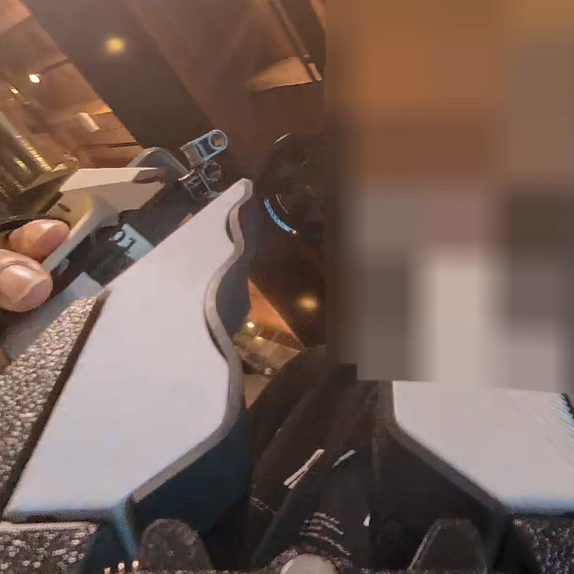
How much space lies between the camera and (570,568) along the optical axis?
0.06 m

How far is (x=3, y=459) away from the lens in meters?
0.07

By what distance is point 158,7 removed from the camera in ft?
12.31

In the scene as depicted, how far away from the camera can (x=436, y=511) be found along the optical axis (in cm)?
7.3

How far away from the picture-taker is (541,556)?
60 mm

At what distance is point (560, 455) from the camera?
6.9 centimetres
